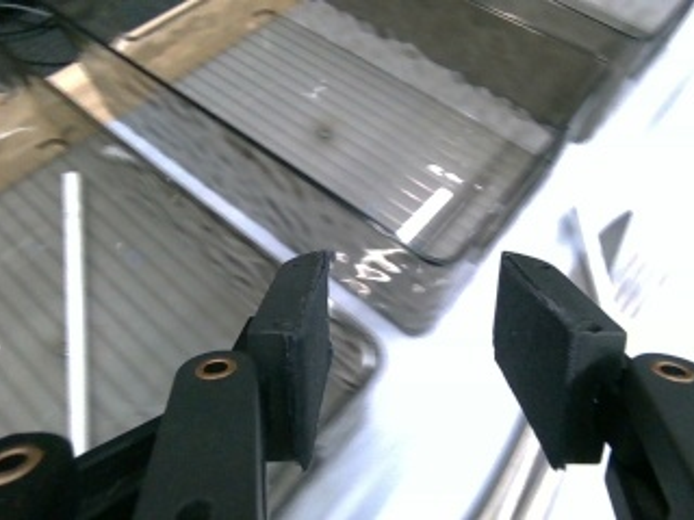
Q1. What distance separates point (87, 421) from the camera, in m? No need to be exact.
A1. 0.22 meters.

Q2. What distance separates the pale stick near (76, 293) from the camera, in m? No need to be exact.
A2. 0.25 meters.

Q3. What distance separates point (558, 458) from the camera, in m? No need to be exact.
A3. 0.08 meters.

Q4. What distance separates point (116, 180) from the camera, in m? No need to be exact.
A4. 0.29 meters.

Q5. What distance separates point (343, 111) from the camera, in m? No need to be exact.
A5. 0.31 meters.

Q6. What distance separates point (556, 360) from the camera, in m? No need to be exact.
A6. 0.07 meters.

